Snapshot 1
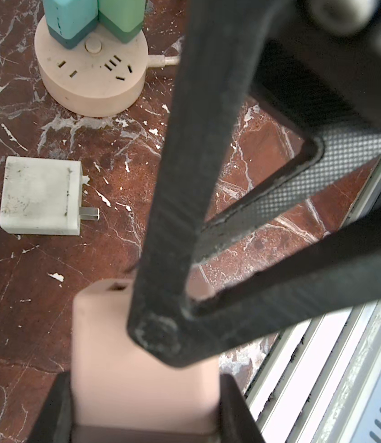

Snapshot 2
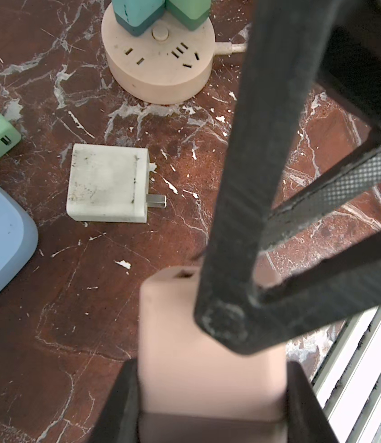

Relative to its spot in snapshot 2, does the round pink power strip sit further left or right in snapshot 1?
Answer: left
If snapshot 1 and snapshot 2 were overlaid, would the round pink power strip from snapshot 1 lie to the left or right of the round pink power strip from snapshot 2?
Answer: left
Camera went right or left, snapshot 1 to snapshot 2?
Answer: left
